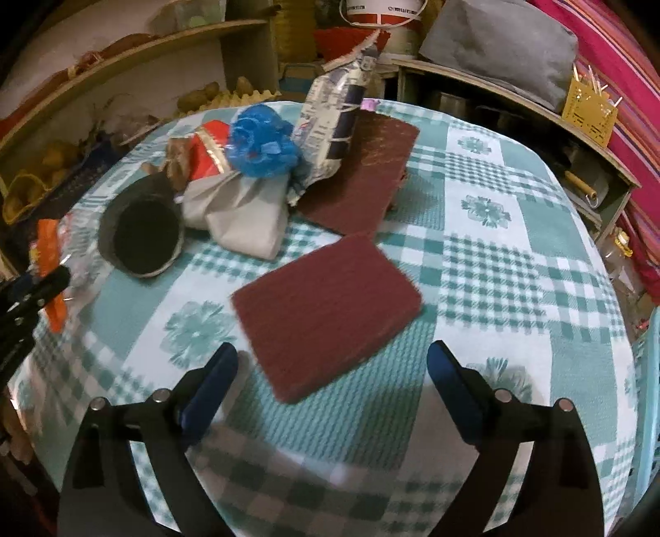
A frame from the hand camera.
what's the gap in depth from the surface at [347, 435] to the surface at [406, 81]
0.453 metres.

How far apart are the surface at [541, 333] and the surface at [453, 220] in real space, point to point?
0.105 metres.

Identify whichever of the surface at [471, 383] and the surface at [541, 333] lies farther from the camera.
The surface at [541, 333].

depth of the surface at [434, 157]
0.239 metres.

I want to know how far the surface at [298, 272] is from the camera.
0.129 metres.

Say how far the surface at [347, 435] is from the surface at [406, 81].
0.781 metres.

How far does the surface at [471, 383] sit from the surface at [434, 157]?
0.240 metres.

what is distance of the surface at [453, 220] to the camera
0.174 metres.

